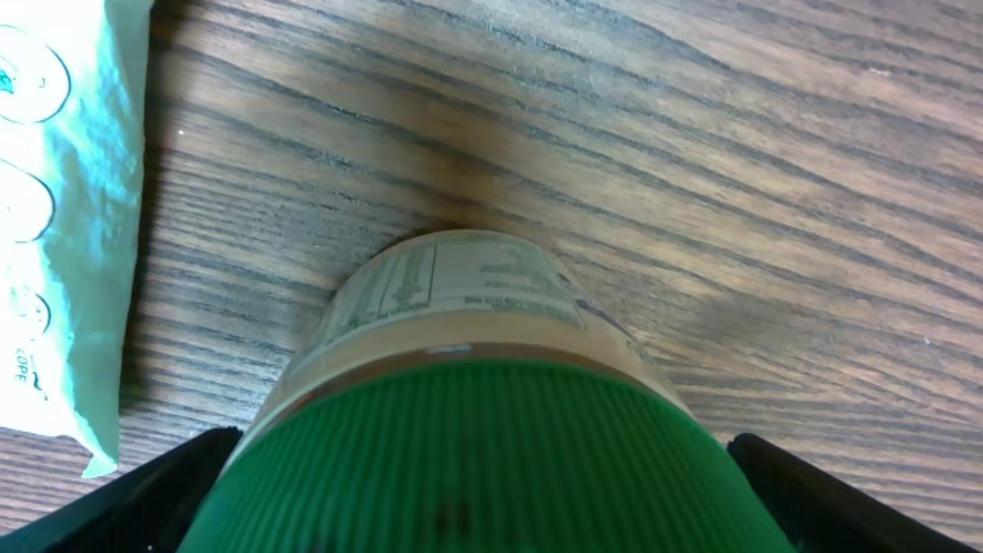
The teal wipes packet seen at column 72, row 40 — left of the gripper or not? Yes
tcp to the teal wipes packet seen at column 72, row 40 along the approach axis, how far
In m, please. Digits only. 0.006
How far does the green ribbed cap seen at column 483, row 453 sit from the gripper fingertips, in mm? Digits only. 46
